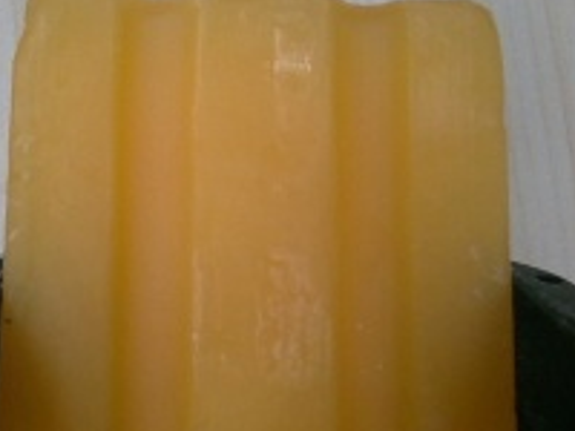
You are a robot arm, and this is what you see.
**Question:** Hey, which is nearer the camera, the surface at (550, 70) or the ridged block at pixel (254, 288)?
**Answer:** the ridged block at pixel (254, 288)

